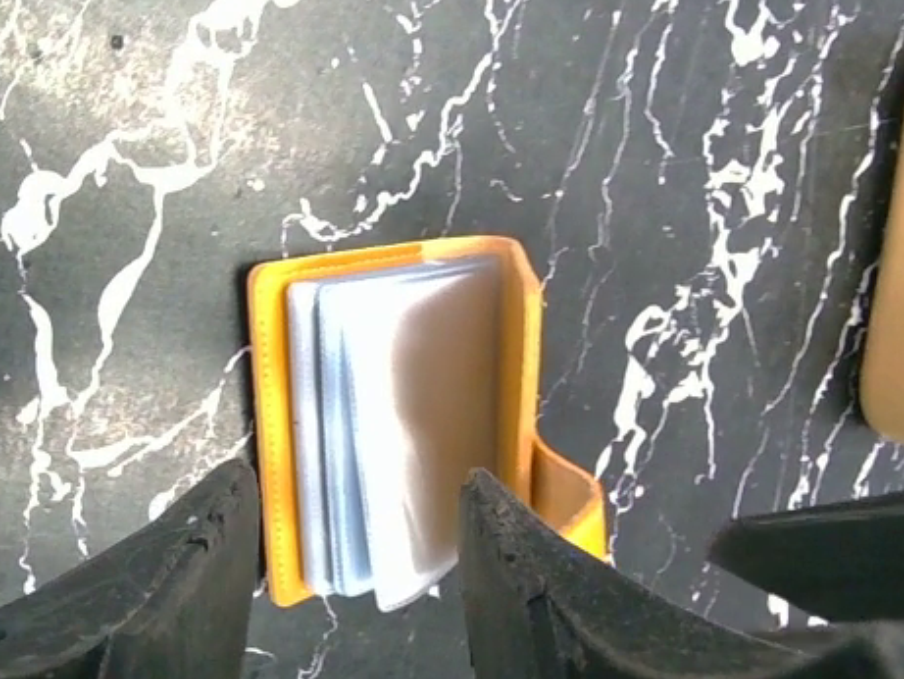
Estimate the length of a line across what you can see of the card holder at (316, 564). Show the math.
Real size ≈ 10.1 cm
Opposite edges: (397, 246), (439, 575)
Size in the image = √((439 − 397)² + (575 − 246)²) = 332 px
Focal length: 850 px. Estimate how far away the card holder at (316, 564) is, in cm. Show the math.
Depth = focal length × real size / size in the image = 850 × 10.1 / 332 = 25.9 cm
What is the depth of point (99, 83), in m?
0.202
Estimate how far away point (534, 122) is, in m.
0.267
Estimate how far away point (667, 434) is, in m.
0.337
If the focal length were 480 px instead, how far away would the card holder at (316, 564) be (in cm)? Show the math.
Depth = focal length × real size / size in the image = 480 × 10.1 / 332 = 14.6 cm
